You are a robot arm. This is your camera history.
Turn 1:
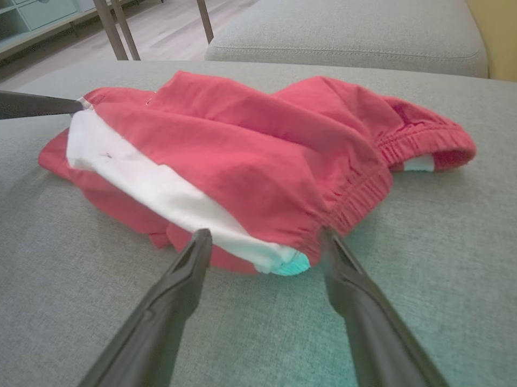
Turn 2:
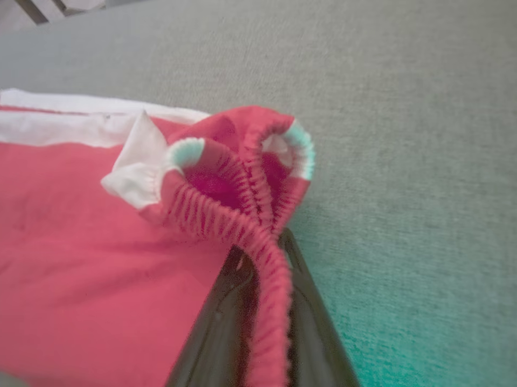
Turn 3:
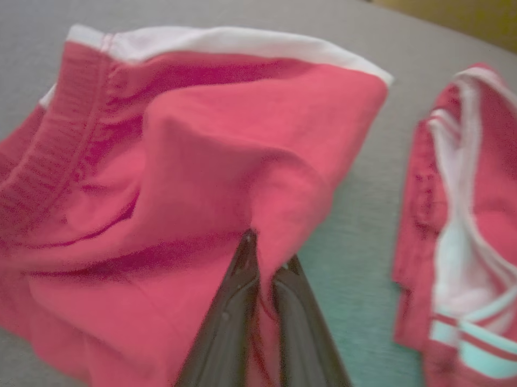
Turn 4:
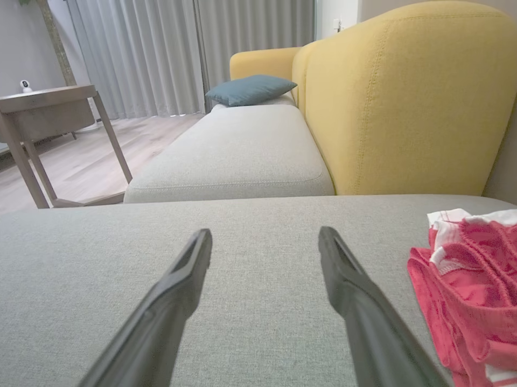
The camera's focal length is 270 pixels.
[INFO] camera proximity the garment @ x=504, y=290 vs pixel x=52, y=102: the garment @ x=504, y=290
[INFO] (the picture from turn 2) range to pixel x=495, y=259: 10 cm
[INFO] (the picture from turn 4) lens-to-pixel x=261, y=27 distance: 335 cm
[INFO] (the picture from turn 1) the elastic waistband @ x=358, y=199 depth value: 13 cm
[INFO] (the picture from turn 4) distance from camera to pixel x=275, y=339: 22 cm
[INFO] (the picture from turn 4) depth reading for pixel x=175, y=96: 371 cm
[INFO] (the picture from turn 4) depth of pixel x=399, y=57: 48 cm
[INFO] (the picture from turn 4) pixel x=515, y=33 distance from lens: 45 cm
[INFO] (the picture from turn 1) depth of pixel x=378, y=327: 6 cm
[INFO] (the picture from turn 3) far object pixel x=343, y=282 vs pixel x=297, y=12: pixel x=297, y=12
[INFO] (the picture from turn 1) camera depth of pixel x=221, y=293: 14 cm
